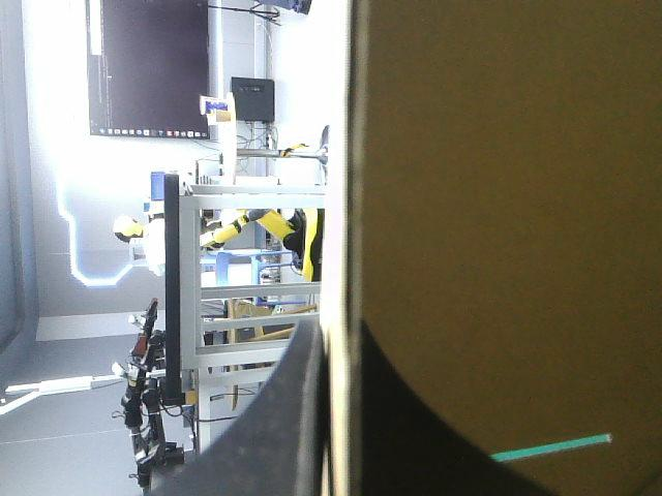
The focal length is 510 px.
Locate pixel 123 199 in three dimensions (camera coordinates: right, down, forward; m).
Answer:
(-2.478, -0.272, 6.254)

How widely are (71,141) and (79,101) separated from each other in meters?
0.46

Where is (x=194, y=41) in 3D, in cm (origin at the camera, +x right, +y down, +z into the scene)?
(-157.3, -215.0, 611.9)

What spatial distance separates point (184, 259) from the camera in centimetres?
219.3

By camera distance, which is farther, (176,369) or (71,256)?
(71,256)

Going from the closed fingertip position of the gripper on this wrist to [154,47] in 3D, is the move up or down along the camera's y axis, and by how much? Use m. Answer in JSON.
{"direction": "up", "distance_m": 2.081}

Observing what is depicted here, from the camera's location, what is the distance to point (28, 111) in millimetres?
5851

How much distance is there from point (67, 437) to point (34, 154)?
3143mm

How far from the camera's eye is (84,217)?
6.19m

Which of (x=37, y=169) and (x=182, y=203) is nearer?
(x=182, y=203)

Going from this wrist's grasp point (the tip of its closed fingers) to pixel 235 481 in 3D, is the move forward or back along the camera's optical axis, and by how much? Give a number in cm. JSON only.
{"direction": "back", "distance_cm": 5.9}

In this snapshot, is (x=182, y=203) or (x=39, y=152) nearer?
(x=182, y=203)

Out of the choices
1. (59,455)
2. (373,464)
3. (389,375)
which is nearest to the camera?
(373,464)

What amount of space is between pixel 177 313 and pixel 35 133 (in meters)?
4.77

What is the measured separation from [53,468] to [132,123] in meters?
3.68

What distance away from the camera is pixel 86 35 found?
19.117ft

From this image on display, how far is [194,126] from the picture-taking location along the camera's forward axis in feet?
20.50

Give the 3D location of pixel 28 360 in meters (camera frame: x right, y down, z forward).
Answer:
(-3.298, 1.527, 5.707)

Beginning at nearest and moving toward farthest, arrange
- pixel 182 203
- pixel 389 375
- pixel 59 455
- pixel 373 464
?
1. pixel 373 464
2. pixel 389 375
3. pixel 182 203
4. pixel 59 455

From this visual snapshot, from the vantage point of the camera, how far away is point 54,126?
234.10 inches

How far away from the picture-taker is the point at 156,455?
8.420 feet

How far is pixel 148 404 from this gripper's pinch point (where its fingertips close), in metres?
2.69

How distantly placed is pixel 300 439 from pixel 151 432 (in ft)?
9.26

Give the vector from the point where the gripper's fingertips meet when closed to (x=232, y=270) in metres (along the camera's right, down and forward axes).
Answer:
(-1.106, 0.527, 5.813)

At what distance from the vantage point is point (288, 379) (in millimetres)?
88

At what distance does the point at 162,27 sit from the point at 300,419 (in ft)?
21.84

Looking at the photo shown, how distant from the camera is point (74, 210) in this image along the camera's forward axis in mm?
6146
